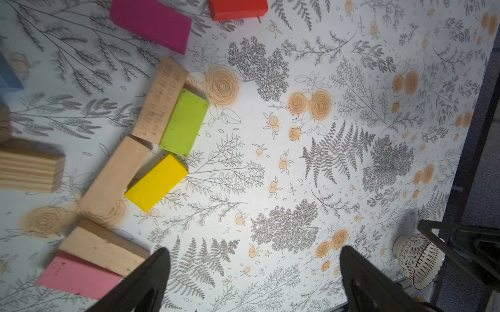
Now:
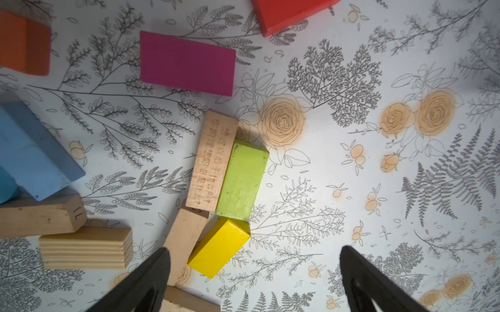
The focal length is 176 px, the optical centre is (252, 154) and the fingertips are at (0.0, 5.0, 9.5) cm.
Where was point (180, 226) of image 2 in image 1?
[123, 152]
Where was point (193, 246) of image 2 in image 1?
[132, 176]
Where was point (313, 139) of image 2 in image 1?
[244, 105]
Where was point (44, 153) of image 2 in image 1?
out of view
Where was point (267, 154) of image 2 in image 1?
[208, 104]
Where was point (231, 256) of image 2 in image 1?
[169, 190]
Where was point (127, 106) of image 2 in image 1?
[88, 37]
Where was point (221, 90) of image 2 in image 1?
[177, 44]
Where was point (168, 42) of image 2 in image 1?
out of view
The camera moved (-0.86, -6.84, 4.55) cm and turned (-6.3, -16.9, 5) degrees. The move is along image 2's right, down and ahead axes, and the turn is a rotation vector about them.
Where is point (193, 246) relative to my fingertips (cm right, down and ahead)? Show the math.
In image 1: (132, 176)
Lens distortion: small
Corrected for the turn = (132, 176) rotated by (6.3, 16.9, -5) degrees = (199, 162)
Shift in y = 162 - 246 = -84 px
Pixels from centre = 162 - 154 = 8 px
Depth = (focal length * move down - pixels from centre * move ahead) / shift = (176 * (-6.84) - 8 * 4.55) / (-84) = (-1203.84 - 36.4) / (-84) = -1240.24 / (-84) = 14.8 cm
Right of the camera ≈ -5.0 cm
Down from the camera ≈ 7.2 cm
From the fingertips = (right, down, depth) - fingertips = (-5.0, 7.2, 14.8) - (0.0, 5.0, 9.5) = (-5.0, 2.2, 5.3) cm
Between the fingers? no
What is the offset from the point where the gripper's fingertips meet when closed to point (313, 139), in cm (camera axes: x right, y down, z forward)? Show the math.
In image 1: (244, 105)
Lens distortion: small
Corrected for the turn = (244, 105) rotated by (6.3, 16.9, -5) degrees = (292, 80)
Shift in y = 80 - 139 = -59 px
Pixels from centre = 80 - 154 = -74 px
Depth = (focal length * move down - pixels from centre * move ahead) / shift = (176 * (-6.84) - (-74) * 4.55) / (-59) = (-1203.84 - (-336.7)) / (-59) = -867.14 / (-59) = 14.7 cm
Right of the camera = (x - centre x) * depth / focal length = (313 - 252) * 14.7 / 176 = 5.1 cm
Down from the camera = (y - centre y) * depth / focal length = (139 - 154) * 14.7 / 176 = -1.3 cm
From the fingertips = (right, down, depth) - fingertips = (5.1, -1.3, 14.7) - (0.0, 5.0, 9.5) = (5.1, -6.3, 5.2) cm
Between the fingers? no
